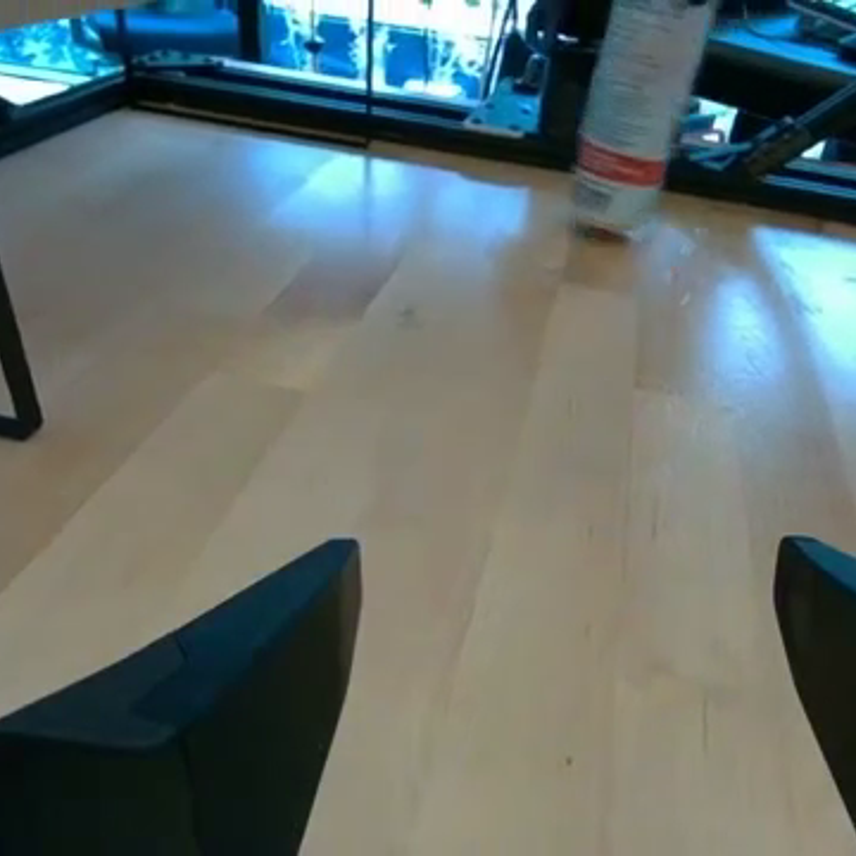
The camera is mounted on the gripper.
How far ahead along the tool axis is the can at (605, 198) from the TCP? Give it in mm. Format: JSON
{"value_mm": 416}
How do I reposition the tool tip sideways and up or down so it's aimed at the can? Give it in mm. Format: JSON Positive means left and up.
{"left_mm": -63, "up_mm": 31}
